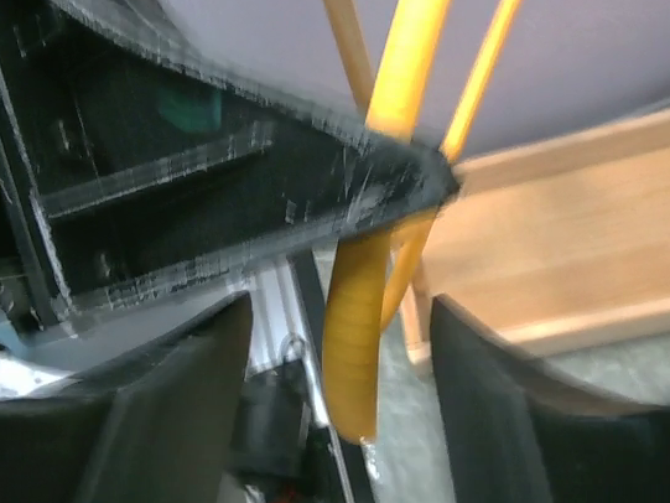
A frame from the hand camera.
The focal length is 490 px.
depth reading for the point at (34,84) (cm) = 10.7
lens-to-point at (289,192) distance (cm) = 10.1
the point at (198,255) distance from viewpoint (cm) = 10.9
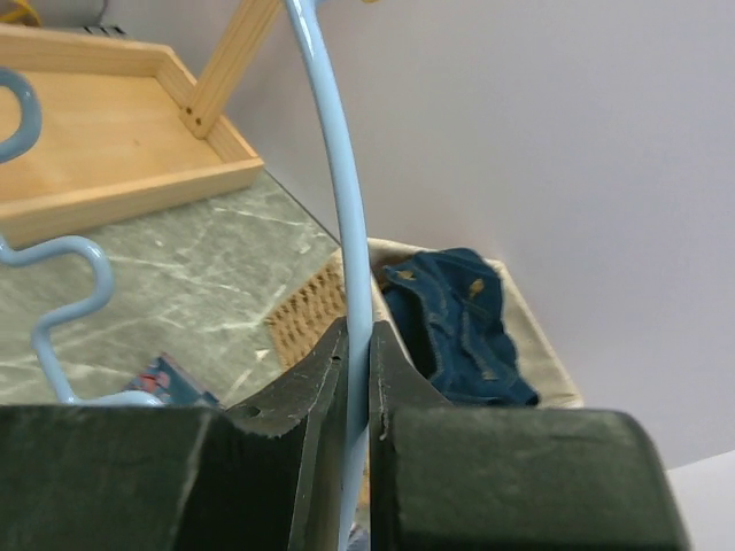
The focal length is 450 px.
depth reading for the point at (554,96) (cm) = 59.3
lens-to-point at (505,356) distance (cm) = 61.6
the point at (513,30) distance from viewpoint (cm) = 57.2
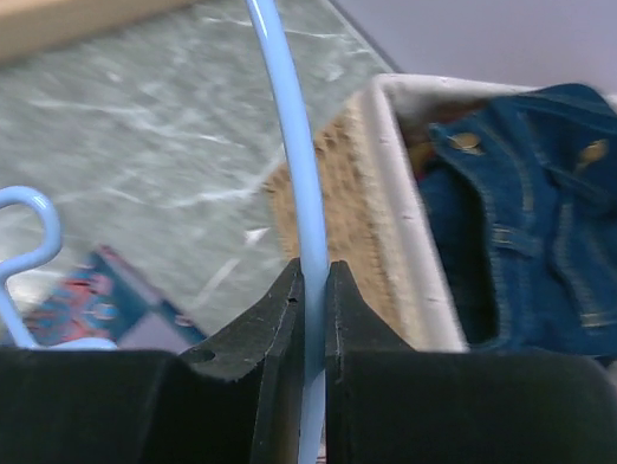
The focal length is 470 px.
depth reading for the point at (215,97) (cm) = 43.3
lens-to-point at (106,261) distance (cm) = 33.5
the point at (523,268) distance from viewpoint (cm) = 26.2
